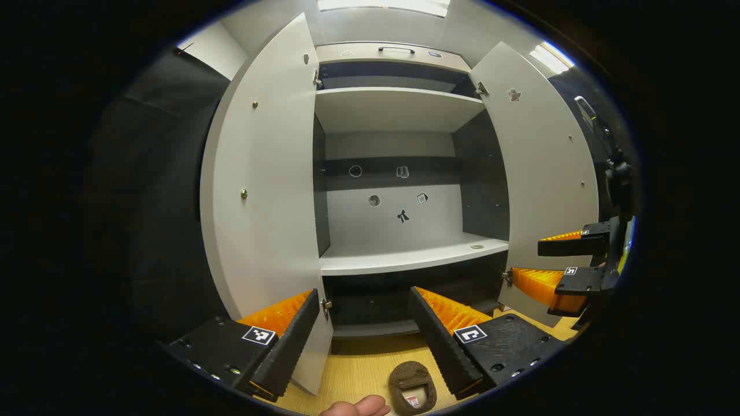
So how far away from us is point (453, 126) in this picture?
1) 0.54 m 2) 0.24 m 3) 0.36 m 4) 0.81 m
1) 0.54 m
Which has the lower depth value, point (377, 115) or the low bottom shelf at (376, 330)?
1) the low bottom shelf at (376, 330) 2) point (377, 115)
1) the low bottom shelf at (376, 330)
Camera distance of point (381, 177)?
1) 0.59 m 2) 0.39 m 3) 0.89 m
1) 0.59 m
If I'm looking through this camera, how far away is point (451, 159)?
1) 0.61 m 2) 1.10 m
1) 0.61 m
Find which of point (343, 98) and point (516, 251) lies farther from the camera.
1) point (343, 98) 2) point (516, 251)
1) point (343, 98)
